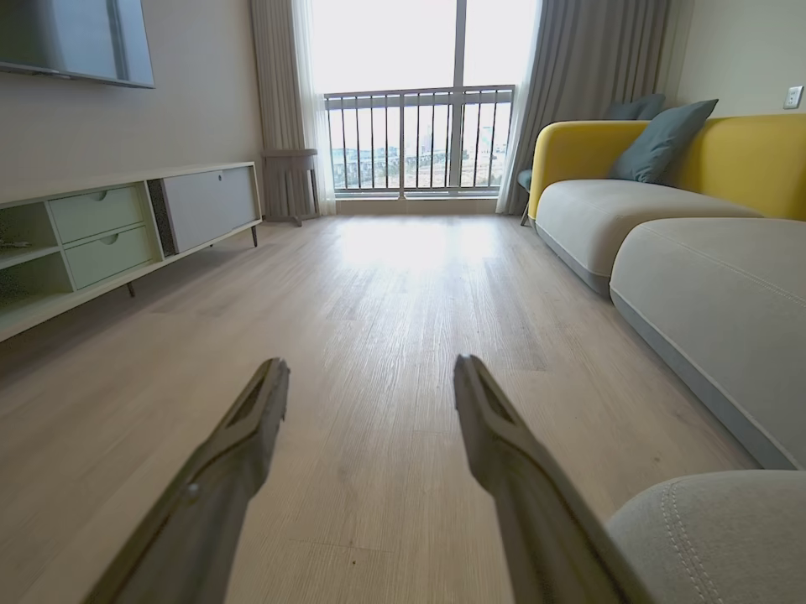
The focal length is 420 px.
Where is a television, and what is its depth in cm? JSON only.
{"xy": [63, 39], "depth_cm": 155.1}
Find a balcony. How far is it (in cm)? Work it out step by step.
Location: (395, 137)
Edge pixels: (419, 89), (420, 196)
Span in pixels = √((420 − 419)² + (196 − 89)²) = 107 px
Actual span ≈ 89.1 cm
Distance from the camera = focal length × actual span ÷ span in pixels = 420 × 89.1 ÷ 107 = 349.7 cm
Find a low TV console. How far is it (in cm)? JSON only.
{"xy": [82, 236], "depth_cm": 139.6}
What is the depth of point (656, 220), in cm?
127.9
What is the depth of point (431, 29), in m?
3.34
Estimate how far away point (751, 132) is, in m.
1.53
